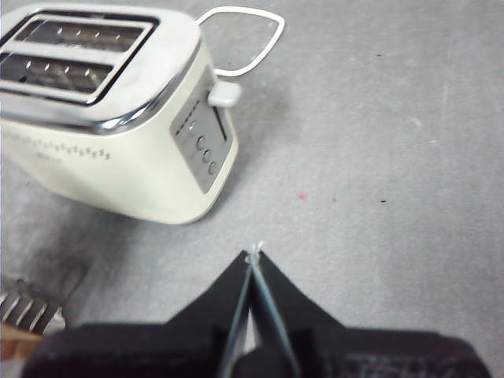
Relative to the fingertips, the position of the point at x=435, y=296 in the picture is lower.
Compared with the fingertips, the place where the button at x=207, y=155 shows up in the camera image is higher.
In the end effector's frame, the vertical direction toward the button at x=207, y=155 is down.
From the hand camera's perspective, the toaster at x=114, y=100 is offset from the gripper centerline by 1.4 inches up.
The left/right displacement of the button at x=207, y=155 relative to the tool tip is 2.0 inches to the left.
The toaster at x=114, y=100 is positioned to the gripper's left.
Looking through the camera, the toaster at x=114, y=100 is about 10.8 inches away.
